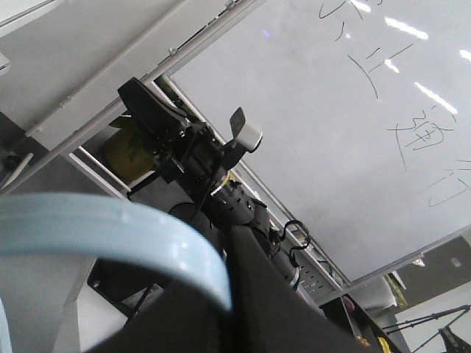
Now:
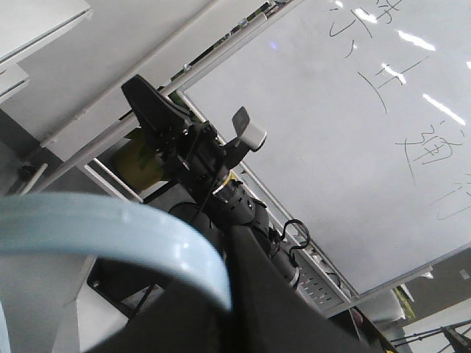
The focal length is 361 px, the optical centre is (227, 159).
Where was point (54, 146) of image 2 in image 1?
[39, 135]
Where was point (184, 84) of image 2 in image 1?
[170, 69]
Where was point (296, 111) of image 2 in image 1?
[285, 96]
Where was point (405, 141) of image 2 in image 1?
[397, 127]
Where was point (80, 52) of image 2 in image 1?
[64, 37]
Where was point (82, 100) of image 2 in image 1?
[66, 87]
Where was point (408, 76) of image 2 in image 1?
[400, 59]
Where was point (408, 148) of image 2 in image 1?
[400, 134]
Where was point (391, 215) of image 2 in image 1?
[382, 202]
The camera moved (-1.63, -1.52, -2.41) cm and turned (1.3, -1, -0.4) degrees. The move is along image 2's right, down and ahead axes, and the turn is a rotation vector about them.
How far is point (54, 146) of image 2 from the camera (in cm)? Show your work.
In image 1: (39, 135)
Lens distortion: small
Corrected for the turn = (39, 135) rotated by (-1.3, 1, 0.4) degrees = (47, 142)
Shift in x = 47 − 54 = -7 px, too small to triangulate
Depth ≈ 152.4 cm
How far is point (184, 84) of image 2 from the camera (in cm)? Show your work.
In image 1: (170, 69)
Lens distortion: small
Corrected for the turn = (170, 69) rotated by (-1.3, 1, 0.4) degrees = (177, 78)
Shift in x = 177 − 184 = -7 px, too small to triangulate
Depth ≈ 105.6 cm
